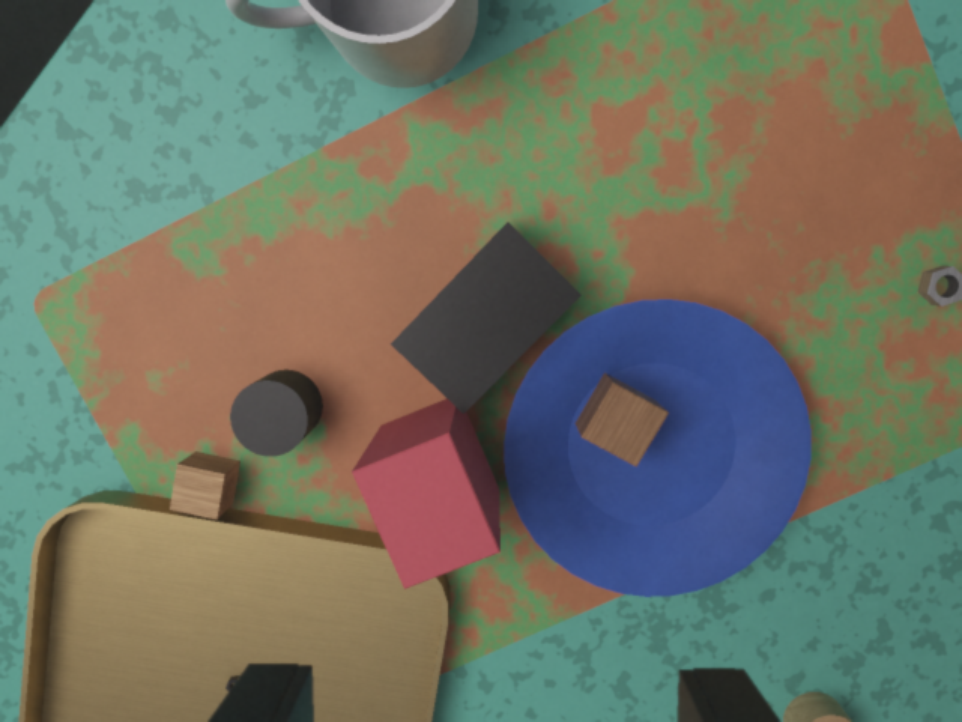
[INFO] the cylinder near (275, 412) or the nut near (931, 283) closer to end-of-arm tool: The cylinder.
[INFO] the block near (621, 420) horizontal side vs hand: Right.
[INFO] fingers-to-block near (486, 318) vertical offset, tool frame: Up 1.9 inches.
[INFO] remaining stroke from the gripper tips to the block near (621, 420): 10.7 inches.
[INFO] the tray near (217, 612) offset from the fingertips along pointing direction: 12.3 inches.
[INFO] the block near (205, 485) from gripper fingertips: 13.0 inches.
